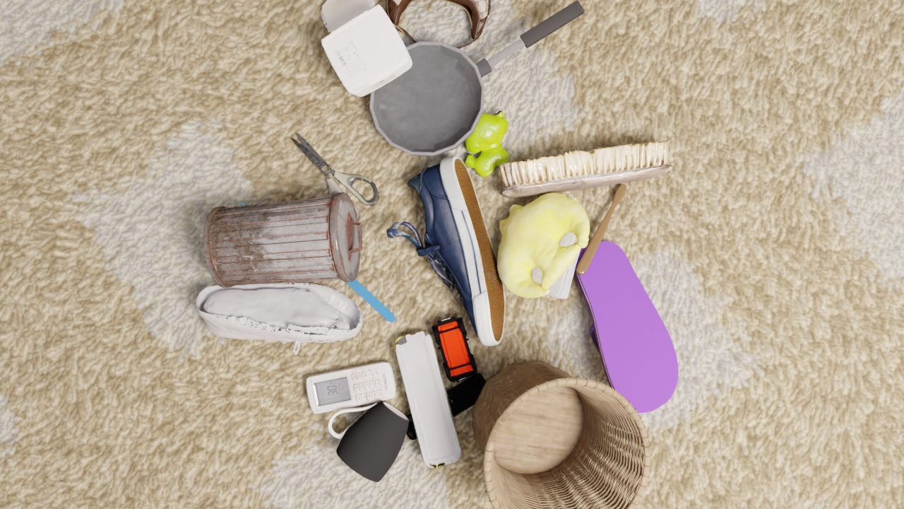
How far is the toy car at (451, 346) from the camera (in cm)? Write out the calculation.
Edges: (445, 319), (464, 379)
Physical span parallel to the image plane ≈ 9.8 cm
Apparent span = √((464 − 445)² + (379 − 319)²) = 63 px
Focal length ≈ 650 px
Distance from the camera = focal length × physical span ÷ apparent span = 650 × 9.8 ÷ 63 = 101.1 cm
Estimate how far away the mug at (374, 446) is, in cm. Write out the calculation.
Edges: (334, 414), (397, 457)
Physical span parallel to the image plane ≈ 11.6 cm
Apparent span = √((397 − 334)² + (457 − 414)²) = 76 px
Distance from the camera = focal length × physical span ÷ apparent span = 650 × 11.6 ÷ 76 = 99.2 cm
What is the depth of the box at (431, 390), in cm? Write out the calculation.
Edges: (410, 334), (444, 465)
Physical span parallel to the image plane ≈ 21.0 cm
Apparent span = √((444 − 410)² + (465 − 334)²) = 135 px
Distance from the camera = focal length × physical span ÷ apparent span = 650 × 21.0 ÷ 135 = 101.1 cm
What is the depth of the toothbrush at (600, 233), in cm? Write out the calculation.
Edges: (623, 184), (579, 274)
Physical span parallel to the image plane ≈ 15.7 cm
Apparent span = √((623 − 579)² + (274 − 184)²) = 100 px
Distance from the camera = focal length × physical span ÷ apparent span = 650 × 15.7 ÷ 100 = 102.0 cm
